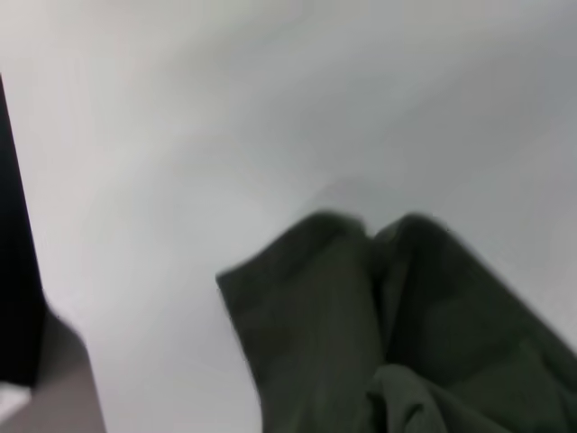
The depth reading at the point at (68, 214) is 425 mm.
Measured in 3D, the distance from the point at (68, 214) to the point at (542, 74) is 348 mm.
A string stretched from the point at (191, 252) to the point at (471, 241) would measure 185 mm.
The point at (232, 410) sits 329 mm from the camera.
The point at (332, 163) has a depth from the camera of 361 mm.
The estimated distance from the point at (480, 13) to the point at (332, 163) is 139 mm.
